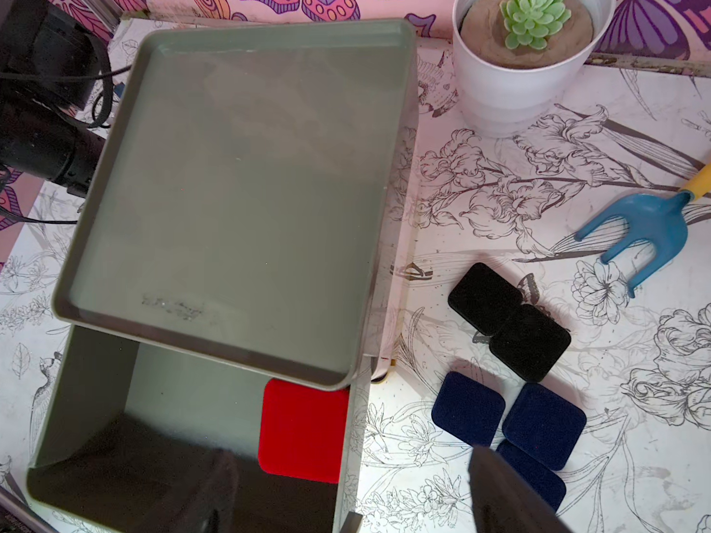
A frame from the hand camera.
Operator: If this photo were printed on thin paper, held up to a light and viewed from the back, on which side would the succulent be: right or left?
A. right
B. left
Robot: B. left
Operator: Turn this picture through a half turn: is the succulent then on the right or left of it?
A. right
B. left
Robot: B. left
